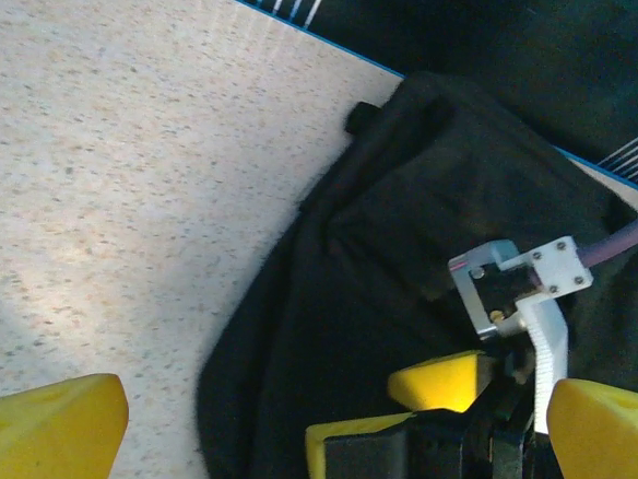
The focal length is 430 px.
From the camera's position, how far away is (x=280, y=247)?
30.8 cm

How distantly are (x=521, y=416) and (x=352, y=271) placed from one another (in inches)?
6.39

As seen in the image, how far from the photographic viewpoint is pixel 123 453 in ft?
0.71

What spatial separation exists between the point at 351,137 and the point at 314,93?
0.06 m

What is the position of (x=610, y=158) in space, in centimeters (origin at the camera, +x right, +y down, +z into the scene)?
(45.6, -12.7, 64.9)

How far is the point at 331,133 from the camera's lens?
15.66 inches

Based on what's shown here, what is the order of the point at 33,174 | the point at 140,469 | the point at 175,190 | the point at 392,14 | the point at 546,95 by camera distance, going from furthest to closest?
the point at 546,95 > the point at 392,14 > the point at 175,190 > the point at 33,174 > the point at 140,469

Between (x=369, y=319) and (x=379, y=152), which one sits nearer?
(x=369, y=319)

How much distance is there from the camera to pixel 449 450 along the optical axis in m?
0.15

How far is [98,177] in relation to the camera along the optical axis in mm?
279

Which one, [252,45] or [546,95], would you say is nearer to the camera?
[252,45]

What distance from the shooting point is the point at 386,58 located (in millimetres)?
512

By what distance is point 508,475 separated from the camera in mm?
147

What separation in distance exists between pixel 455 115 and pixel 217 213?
0.21 meters

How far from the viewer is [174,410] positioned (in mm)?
237

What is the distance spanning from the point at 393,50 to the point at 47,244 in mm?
419

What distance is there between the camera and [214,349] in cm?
26.1

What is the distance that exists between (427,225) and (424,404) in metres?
0.13

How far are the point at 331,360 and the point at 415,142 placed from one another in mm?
195

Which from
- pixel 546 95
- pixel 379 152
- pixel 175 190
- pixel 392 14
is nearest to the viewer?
pixel 175 190

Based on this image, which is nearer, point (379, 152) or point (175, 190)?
point (175, 190)

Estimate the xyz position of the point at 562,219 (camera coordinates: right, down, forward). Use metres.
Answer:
(0.214, -0.018, 0.366)

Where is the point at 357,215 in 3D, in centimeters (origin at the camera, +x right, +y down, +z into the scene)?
(2.9, -1.8, 31.9)
